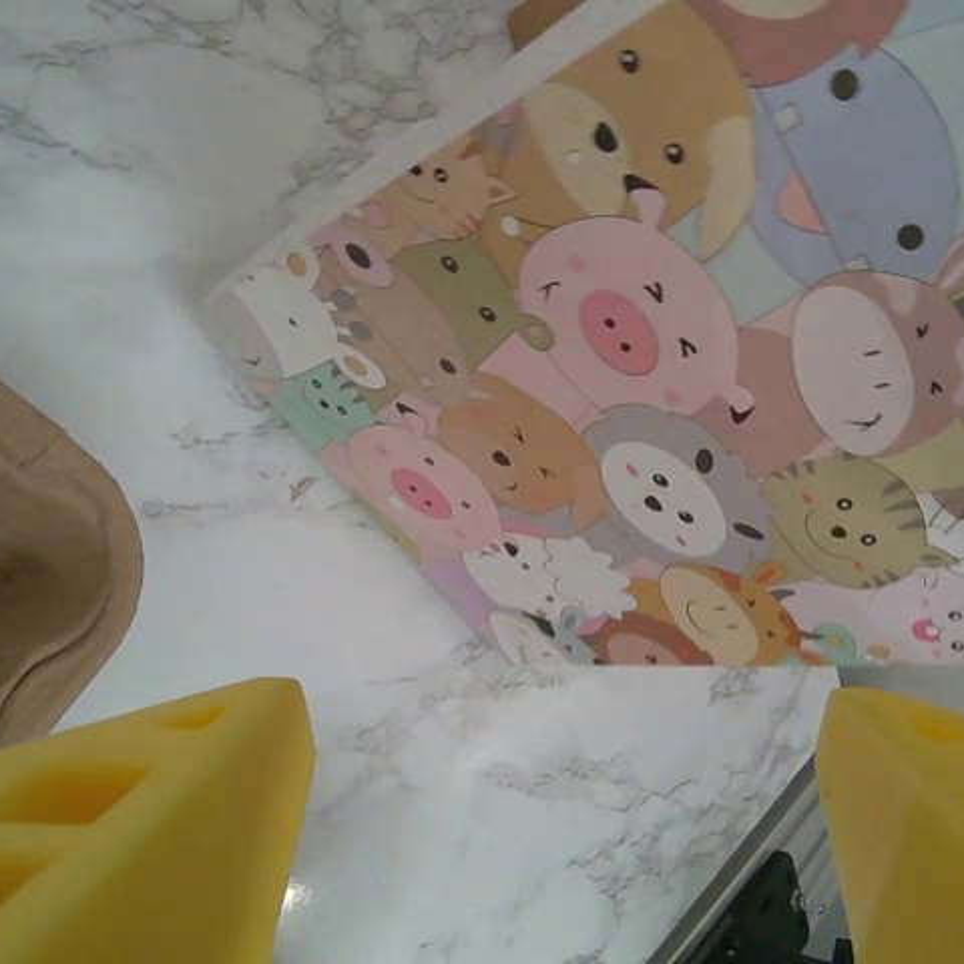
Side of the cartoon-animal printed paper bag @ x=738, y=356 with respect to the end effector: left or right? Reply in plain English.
The cartoon-animal printed paper bag @ x=738, y=356 is positioned to the gripper's right.
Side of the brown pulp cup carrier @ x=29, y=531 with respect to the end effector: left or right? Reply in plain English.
The brown pulp cup carrier @ x=29, y=531 is positioned to the gripper's left.
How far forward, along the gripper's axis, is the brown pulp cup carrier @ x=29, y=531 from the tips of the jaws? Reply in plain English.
Along the tool axis, the brown pulp cup carrier @ x=29, y=531 sits beyond the tool tip by 11 centimeters.
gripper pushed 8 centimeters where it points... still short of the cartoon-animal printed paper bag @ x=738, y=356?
Yes.
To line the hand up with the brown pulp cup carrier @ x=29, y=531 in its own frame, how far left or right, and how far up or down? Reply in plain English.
In the end effector's frame, pointing the fingers straight at the brown pulp cup carrier @ x=29, y=531 calls for a shift of 15 centimeters left and 5 centimeters down.
